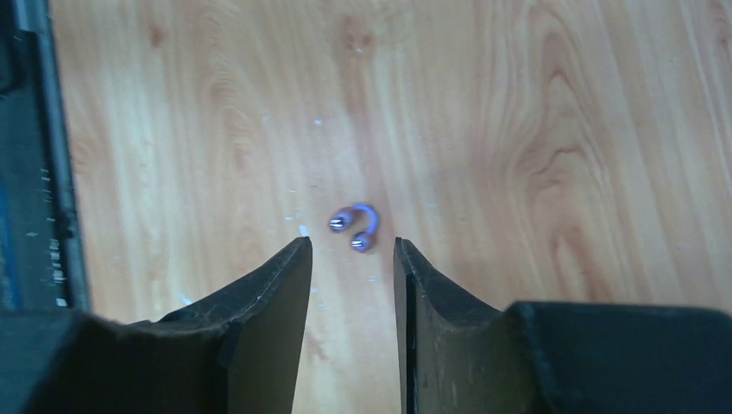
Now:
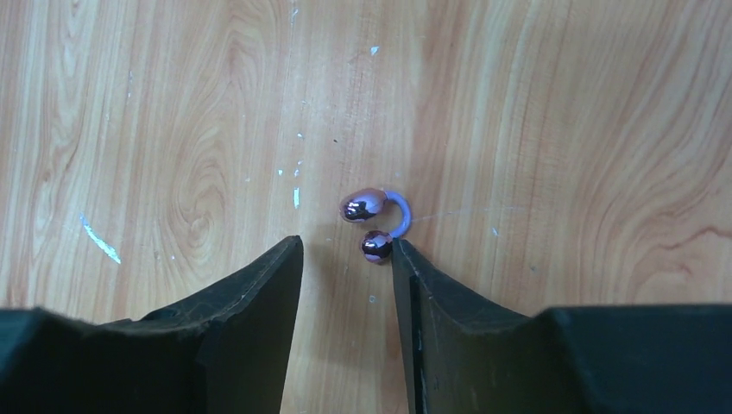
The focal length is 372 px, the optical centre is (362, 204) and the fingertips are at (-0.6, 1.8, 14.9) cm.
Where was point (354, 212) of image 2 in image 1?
[338, 225]
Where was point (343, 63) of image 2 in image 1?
[303, 137]
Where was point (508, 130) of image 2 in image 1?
[414, 139]
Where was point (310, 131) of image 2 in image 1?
[297, 186]
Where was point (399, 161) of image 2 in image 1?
[356, 184]
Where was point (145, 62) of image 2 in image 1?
[190, 182]
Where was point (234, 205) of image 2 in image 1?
[268, 250]
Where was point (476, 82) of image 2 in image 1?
[384, 116]
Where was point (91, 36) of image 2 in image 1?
[156, 179]
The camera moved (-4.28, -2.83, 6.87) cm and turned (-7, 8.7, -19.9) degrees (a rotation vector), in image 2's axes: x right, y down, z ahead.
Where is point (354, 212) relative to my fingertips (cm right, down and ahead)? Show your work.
In image 1: (338, 225)
Lens distortion: small
Without the rotation = (338, 225) rotated by (7, -8.7, 19.9) degrees = (283, 161)
Parallax in x = 283 - 354 = -71 px
Pixels from centre = 283 - 362 = -79 px
Depth = (focal length · move right - pixels from centre · move ahead) / parallax = (372 · (-4.28) - (-79) · 6.87) / (-71) = (-1592.16 - (-542.73)) / (-71) = -1049.43 / (-71) = 14.8 cm
Right of the camera = (x - centre x) · depth / focal length = (354 - 362) · 14.8 / 372 = -0.3 cm
Down from the camera = (y - centre y) · depth / focal length = (212 - 204) · 14.8 / 372 = 0.3 cm
From the fingertips = (right, down, depth) - fingertips = (-0.3, 0.3, 14.8) - (-0.6, 1.8, 14.9) = (0.3, -1.5, -0.1) cm
Between the fingers? maybe
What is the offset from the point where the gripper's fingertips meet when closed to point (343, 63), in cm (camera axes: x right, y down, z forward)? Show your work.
In image 1: (303, 137)
Lens distortion: small
Without the rotation = (303, 137) rotated by (7, -8.7, 19.9) degrees = (278, 59)
Parallax in x = 278 - 343 = -65 px
Pixels from centre = 278 - 362 = -84 px
Depth = (focal length · move right - pixels from centre · move ahead) / parallax = (372 · (-4.28) - (-84) · 6.87) / (-65) = (-1592.16 - (-577.08)) / (-65) = -1015.08 / (-65) = 15.6 cm
Right of the camera = (x - centre x) · depth / focal length = (343 - 362) · 15.6 / 372 = -0.8 cm
Down from the camera = (y - centre y) · depth / focal length = (63 - 204) · 15.6 / 372 = -5.9 cm
From the fingertips = (right, down, depth) - fingertips = (-0.8, -5.9, 15.6) - (-0.6, 1.8, 14.9) = (-0.2, -7.7, 0.7) cm
Between the fingers? no
